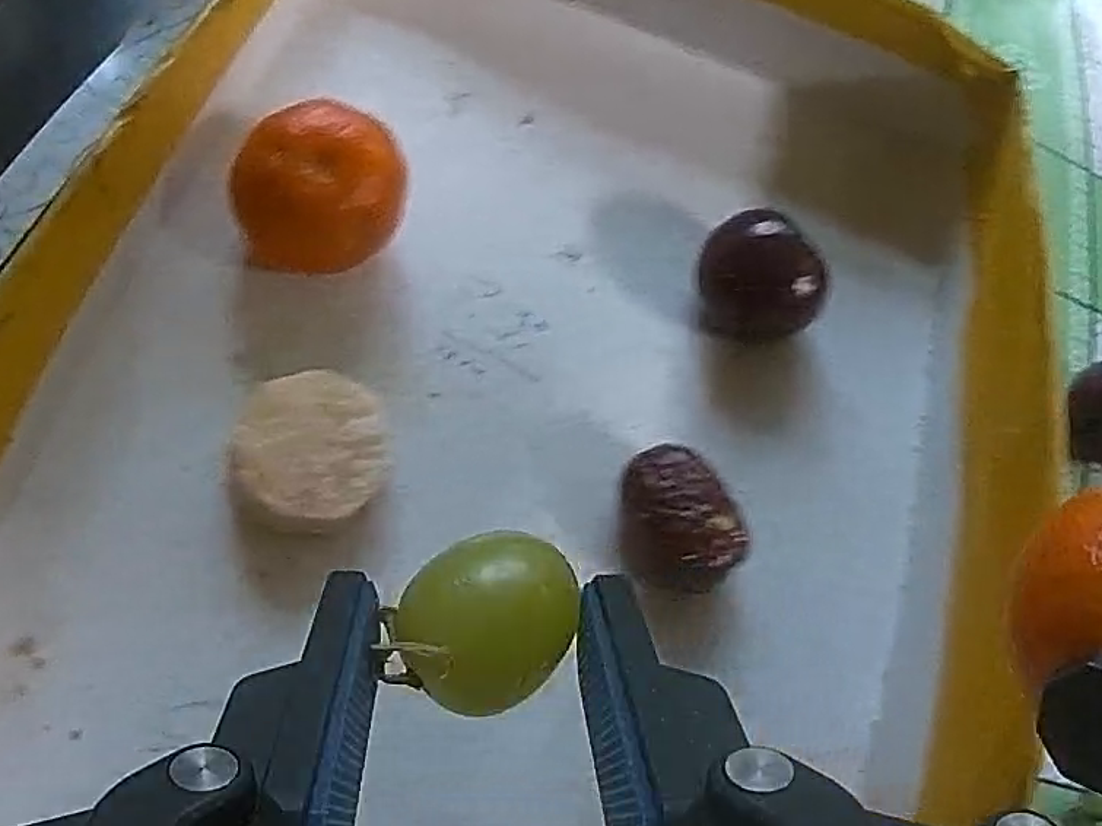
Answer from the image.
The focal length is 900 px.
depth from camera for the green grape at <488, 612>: 4.5in
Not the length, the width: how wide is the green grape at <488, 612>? 1.0in
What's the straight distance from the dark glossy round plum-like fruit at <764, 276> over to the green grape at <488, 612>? 4.1in
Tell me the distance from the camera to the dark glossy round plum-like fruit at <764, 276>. 7.2in
